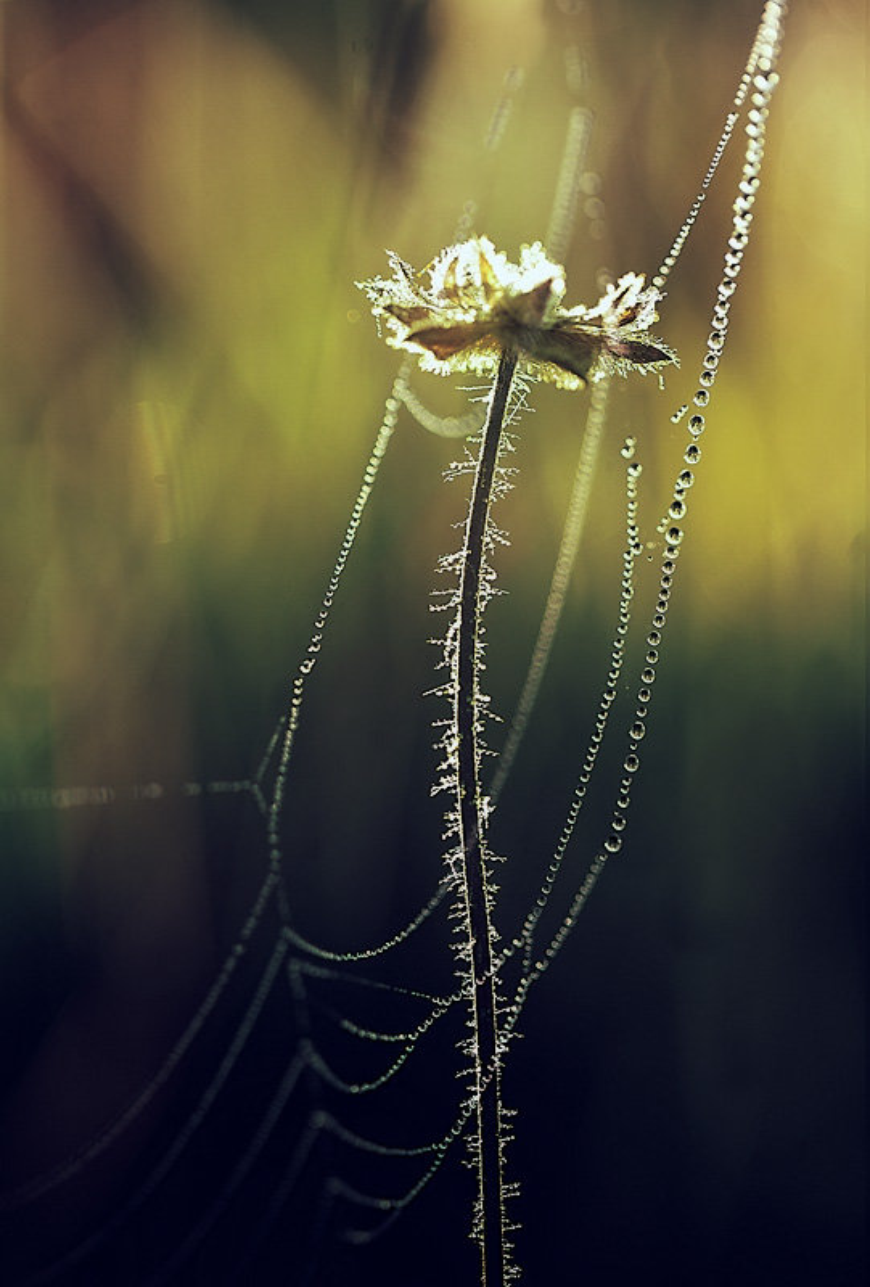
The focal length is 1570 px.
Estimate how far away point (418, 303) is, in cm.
9.9
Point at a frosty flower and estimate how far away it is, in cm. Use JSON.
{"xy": [515, 317], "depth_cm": 9.7}
